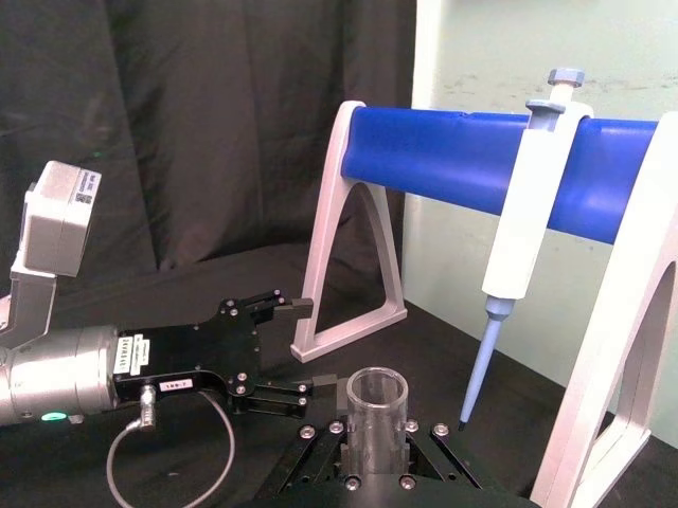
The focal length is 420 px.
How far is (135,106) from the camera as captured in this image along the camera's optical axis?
609 millimetres

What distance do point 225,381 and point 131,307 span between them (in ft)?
1.260

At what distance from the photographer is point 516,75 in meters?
0.689

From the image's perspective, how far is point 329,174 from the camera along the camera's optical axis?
42.8cm

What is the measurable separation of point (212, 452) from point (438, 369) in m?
0.251

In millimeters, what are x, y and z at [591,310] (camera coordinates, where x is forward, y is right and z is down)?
(694, 425, 94)

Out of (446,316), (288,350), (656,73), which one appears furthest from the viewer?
(446,316)

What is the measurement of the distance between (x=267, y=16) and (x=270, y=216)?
332mm

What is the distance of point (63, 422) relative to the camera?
394 mm

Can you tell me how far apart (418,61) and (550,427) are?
70.0 centimetres

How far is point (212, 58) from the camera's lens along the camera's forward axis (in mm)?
638

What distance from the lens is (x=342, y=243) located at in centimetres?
91.6

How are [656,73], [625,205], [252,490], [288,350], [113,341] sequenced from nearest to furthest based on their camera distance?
[625,205] → [113,341] → [252,490] → [288,350] → [656,73]

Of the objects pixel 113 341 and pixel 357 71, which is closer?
pixel 113 341

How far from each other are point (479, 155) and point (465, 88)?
1.783 feet

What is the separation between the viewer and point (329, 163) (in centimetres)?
42.8

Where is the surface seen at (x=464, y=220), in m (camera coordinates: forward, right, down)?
(0.882, 0.267, -0.072)

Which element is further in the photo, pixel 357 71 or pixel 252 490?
pixel 357 71

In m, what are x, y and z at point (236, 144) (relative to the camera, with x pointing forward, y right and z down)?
(0.704, -0.172, -0.187)

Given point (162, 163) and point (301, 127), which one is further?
point (301, 127)

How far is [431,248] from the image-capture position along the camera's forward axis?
0.986 metres

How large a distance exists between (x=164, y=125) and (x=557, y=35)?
61.1cm

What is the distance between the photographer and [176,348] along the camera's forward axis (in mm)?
297
